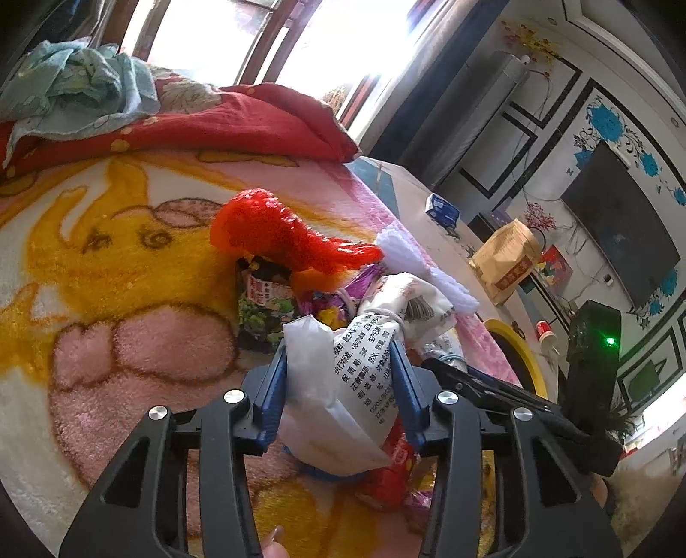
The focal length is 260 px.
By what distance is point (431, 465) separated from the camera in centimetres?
14.6

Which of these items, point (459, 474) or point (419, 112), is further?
point (419, 112)

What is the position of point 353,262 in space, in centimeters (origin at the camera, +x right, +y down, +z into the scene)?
(0.9, -1.6, 21.1)

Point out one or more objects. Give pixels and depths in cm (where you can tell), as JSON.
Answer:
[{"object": "white printed plastic bag", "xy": [343, 386], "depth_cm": 10.3}, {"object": "red quilt", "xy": [257, 125], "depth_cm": 32.8}, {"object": "red wrapper", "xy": [392, 472], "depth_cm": 11.8}, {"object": "light blue cloth", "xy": [81, 89]}, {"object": "red plastic bag", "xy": [274, 231], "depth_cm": 17.6}]

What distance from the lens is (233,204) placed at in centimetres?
16.2

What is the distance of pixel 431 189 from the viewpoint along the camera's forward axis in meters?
2.138

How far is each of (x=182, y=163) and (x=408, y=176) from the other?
50.42 inches

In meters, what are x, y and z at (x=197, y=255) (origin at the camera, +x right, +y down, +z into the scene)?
(-0.114, -0.021, 0.186)

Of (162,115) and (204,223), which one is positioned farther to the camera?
(162,115)

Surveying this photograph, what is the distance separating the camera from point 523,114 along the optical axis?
158.4 cm

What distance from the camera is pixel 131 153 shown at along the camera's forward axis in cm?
21.4

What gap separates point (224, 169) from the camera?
0.282 metres

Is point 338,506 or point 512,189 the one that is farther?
point 512,189

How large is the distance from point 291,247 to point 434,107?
213.8cm

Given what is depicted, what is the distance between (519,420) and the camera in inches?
2.38

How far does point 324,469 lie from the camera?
0.105 meters

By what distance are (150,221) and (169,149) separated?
0.152 meters

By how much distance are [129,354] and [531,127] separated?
8.959 feet
